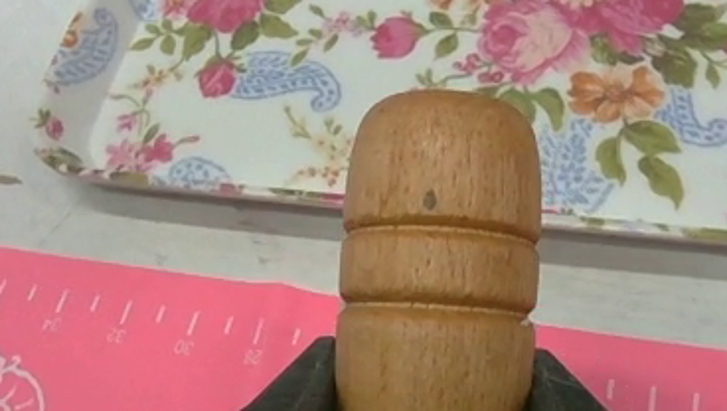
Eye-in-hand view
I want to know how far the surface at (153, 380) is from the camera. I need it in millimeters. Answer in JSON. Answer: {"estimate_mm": 217}
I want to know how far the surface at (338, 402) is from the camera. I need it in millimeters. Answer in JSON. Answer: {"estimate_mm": 122}
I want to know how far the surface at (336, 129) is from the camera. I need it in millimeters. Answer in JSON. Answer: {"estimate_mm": 242}
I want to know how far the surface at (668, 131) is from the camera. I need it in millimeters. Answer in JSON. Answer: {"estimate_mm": 221}
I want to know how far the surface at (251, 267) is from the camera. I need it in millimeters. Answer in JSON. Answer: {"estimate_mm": 228}
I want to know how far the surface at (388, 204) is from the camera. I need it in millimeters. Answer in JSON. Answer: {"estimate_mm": 118}
